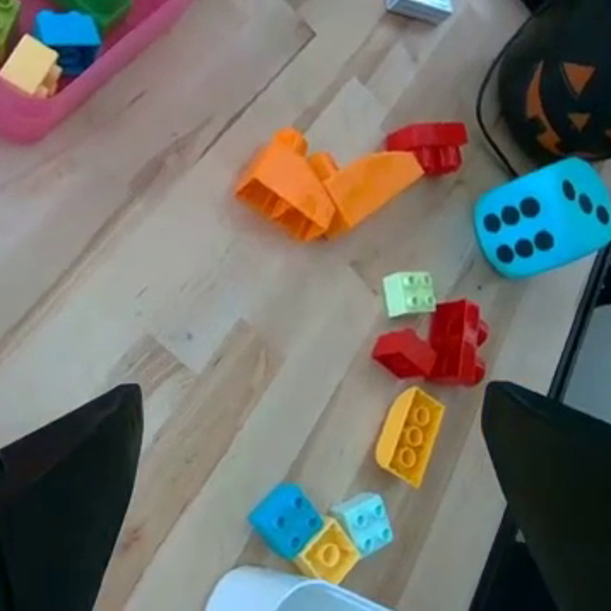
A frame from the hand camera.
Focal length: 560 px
Question: What's the horizontal offset of the orange bricks near (x=322, y=185) from the tool tip in this view?
(a) left 2.7 cm (b) right 2.7 cm
Answer: (b)

Question: how far forward along the approach axis is the orange bricks near (x=322, y=185) relative to the finger tips
(a) 29.3 cm (b) 20.0 cm
Answer: (a)

